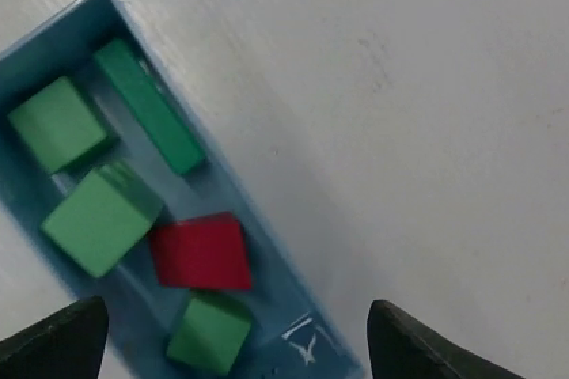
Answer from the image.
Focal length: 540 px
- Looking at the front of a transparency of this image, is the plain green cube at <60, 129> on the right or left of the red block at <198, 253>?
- Left
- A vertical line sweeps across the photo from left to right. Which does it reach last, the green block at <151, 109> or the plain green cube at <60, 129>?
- The green block
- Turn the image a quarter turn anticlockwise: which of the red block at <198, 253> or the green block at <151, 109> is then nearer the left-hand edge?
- The green block
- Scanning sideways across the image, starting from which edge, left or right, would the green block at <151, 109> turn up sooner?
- Left
